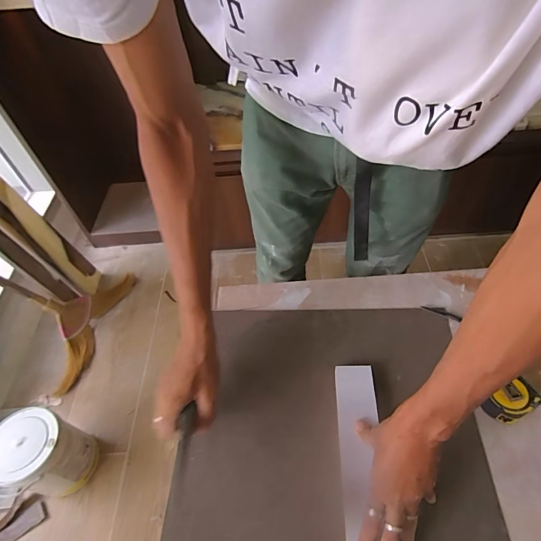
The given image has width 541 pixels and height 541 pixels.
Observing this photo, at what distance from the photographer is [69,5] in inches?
10.91

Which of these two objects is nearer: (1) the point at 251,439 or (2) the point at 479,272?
(1) the point at 251,439

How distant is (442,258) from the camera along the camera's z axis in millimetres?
1340

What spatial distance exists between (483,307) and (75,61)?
1.728 m

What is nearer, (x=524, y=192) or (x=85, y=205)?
(x=524, y=192)

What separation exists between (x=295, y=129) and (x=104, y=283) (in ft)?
3.881

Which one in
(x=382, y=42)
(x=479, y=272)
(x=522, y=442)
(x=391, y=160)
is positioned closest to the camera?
(x=382, y=42)

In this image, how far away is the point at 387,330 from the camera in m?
0.570

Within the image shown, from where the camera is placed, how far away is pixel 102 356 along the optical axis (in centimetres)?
123.3

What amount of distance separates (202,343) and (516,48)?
0.381m

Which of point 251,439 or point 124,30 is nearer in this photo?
point 124,30

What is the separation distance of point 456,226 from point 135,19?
115.7cm

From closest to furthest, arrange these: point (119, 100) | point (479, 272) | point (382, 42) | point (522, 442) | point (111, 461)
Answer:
1. point (382, 42)
2. point (522, 442)
3. point (479, 272)
4. point (111, 461)
5. point (119, 100)

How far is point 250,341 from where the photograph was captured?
0.583 meters

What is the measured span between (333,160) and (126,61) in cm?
28.5

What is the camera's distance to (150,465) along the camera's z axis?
0.982 m

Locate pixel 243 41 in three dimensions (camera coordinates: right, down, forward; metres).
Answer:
(-0.015, -0.142, 0.238)

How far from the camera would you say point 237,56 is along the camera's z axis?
0.863 feet

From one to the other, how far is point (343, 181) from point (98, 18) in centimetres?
36.7

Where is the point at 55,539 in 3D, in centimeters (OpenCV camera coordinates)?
(-53.5, 67.9, 90.1)

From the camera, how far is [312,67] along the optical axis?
0.245 meters

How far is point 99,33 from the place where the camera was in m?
0.291

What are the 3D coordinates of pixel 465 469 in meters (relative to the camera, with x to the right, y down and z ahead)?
(0.251, 0.255, 0.428)
